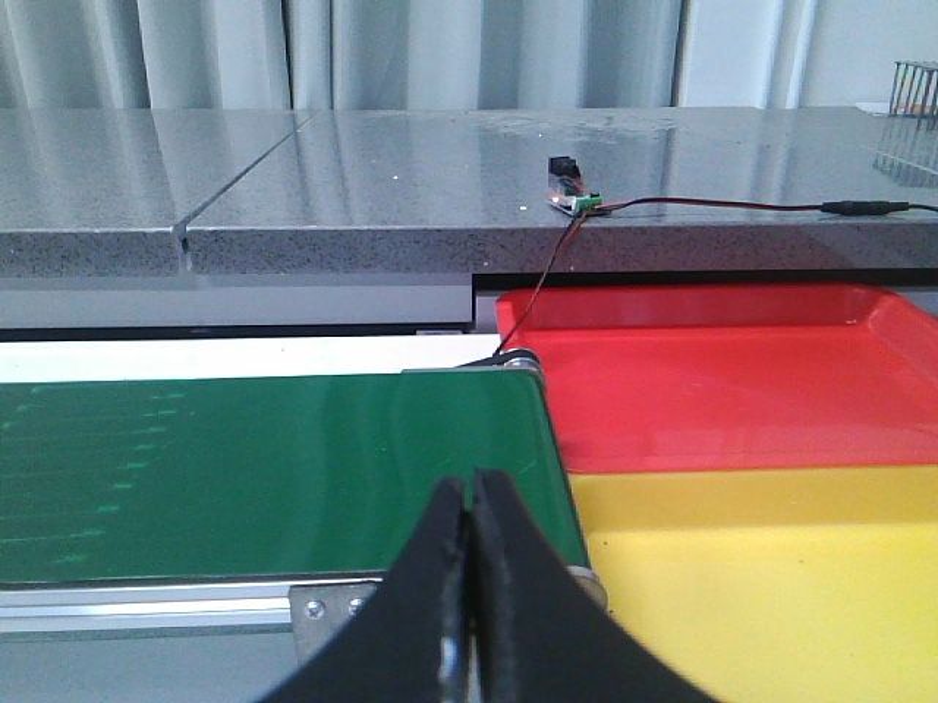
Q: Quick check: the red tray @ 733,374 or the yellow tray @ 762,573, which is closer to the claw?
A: yellow tray
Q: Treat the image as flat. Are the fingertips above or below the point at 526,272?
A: below
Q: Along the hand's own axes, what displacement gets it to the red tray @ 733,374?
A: right by 194 mm; down by 139 mm; forward by 379 mm
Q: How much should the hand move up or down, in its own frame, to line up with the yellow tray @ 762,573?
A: down by 155 mm
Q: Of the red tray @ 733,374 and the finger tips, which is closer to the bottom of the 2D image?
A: the finger tips
